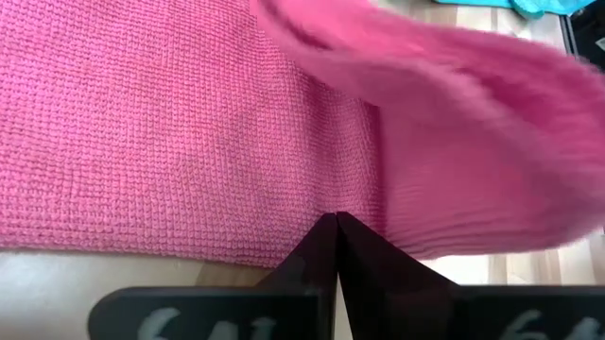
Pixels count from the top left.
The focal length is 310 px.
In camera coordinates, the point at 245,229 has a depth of 9.1 centimetres.
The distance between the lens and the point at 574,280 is 16.3 centimetres.
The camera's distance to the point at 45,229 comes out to 6.9 centimetres.
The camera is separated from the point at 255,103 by 10.7 centimetres.
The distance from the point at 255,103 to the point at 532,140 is 8.3 centimetres.
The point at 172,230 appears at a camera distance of 8.1 centimetres.
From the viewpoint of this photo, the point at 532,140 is 8.0 centimetres away.
